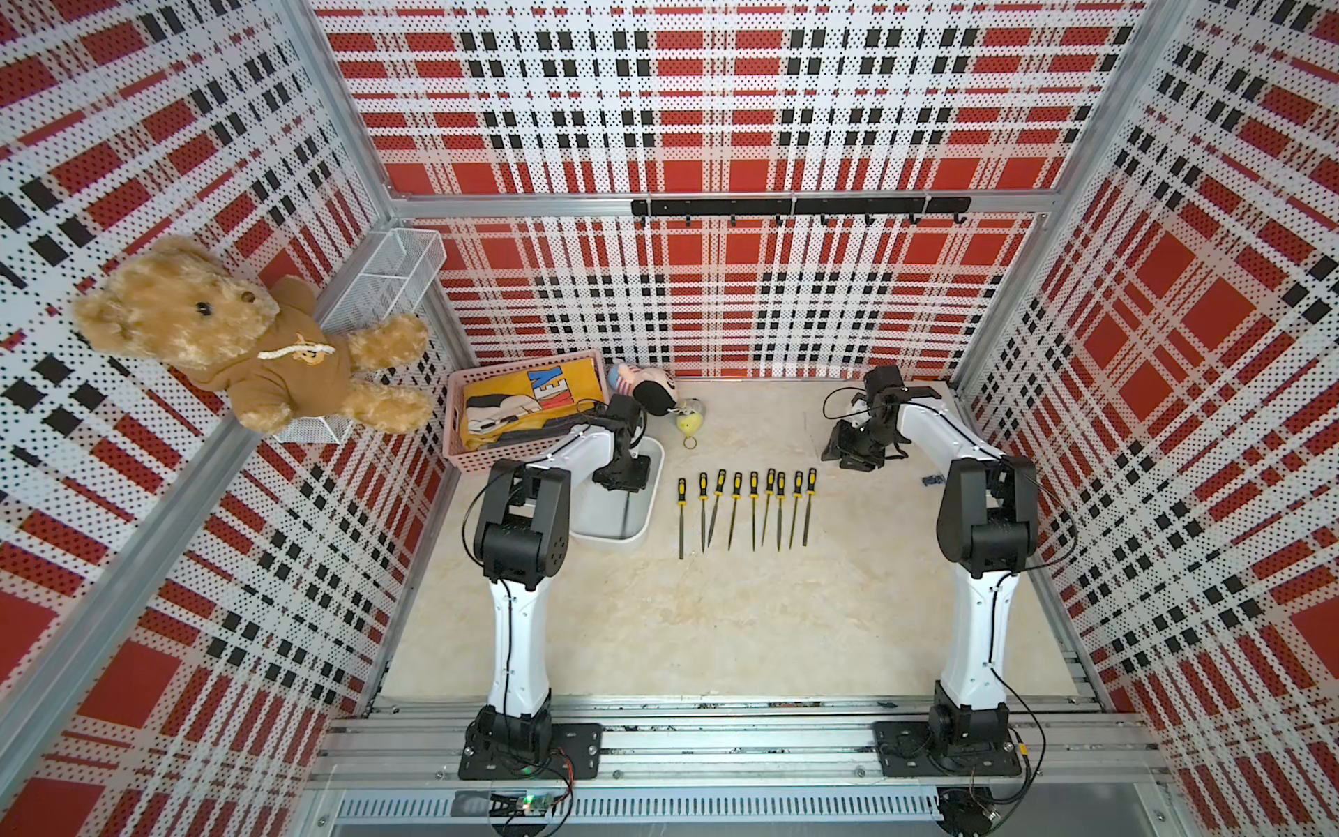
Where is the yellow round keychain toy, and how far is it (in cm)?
(690, 425), 110.7 cm
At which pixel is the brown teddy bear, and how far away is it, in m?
(171, 301), 0.489 m
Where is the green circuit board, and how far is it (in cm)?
(498, 803), 73.2 cm
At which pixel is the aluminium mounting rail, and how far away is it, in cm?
(670, 766), 74.3 cm
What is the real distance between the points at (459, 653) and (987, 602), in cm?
79.1
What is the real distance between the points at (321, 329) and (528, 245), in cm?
40.7
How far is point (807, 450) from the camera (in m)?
1.114
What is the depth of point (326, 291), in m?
0.774
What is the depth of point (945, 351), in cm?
121.8
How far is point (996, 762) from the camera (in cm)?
73.5
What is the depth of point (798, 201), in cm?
90.0
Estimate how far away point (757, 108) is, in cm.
81.5
